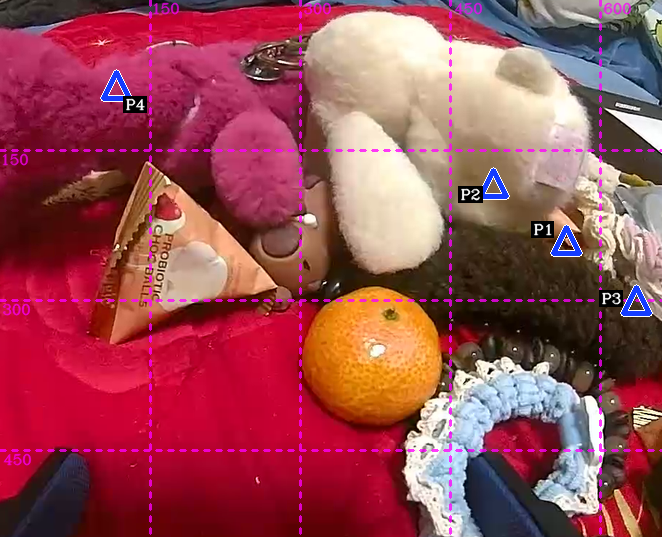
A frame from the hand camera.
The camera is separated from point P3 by 0.133 m.
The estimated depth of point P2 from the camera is 0.130 m.
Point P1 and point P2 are 0.055 m apart.
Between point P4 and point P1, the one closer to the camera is point P4.
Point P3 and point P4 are 0.187 m apart.
